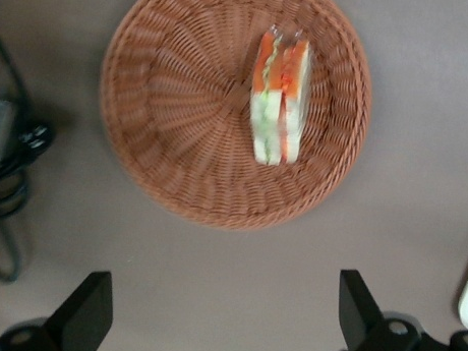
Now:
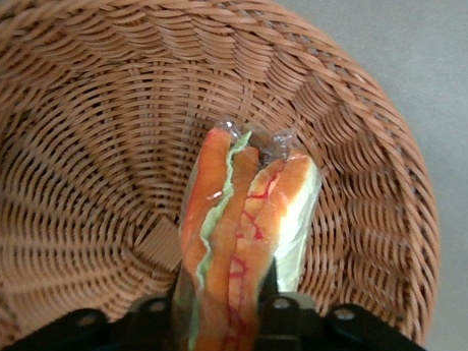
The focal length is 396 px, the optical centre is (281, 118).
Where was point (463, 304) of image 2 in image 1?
[399, 131]
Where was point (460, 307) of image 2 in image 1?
[397, 132]
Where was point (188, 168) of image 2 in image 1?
[246, 56]
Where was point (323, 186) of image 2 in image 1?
[314, 63]
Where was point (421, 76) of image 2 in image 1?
[364, 3]
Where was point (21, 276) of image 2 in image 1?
[167, 118]
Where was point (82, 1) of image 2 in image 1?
out of view
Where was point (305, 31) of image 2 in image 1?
out of view
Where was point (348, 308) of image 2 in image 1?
on the gripper
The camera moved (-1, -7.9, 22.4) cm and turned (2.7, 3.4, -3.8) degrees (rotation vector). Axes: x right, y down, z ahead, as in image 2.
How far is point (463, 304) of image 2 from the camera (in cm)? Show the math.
In image 1: (399, 131)
Lens distortion: small
Without the rotation = (399, 131) rotated by (-2.7, -3.4, 3.8) degrees = (372, 156)
Disparity in y = 156 - 304 = -148 px
Pixels from centre = 156 - 118 = 38 px
Depth = (focal length * move down - pixels from centre * move ahead) / disparity = (396 * (-7.9) - 38 * 22.4) / (-148) = (-3128.4 - 851.2) / (-148) = -3979.6 / (-148) = 26.9 cm
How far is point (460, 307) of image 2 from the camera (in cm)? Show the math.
In image 1: (397, 132)
Lens distortion: small
Without the rotation = (397, 132) rotated by (-2.7, -3.4, 3.8) degrees = (370, 157)
Disparity in y = 157 - 307 = -150 px
Pixels from centre = 157 - 118 = 39 px
Depth = (focal length * move down - pixels from centre * move ahead) / disparity = (396 * (-7.9) - 39 * 22.4) / (-150) = (-3128.4 - 873.6) / (-150) = -4002 / (-150) = 26.7 cm
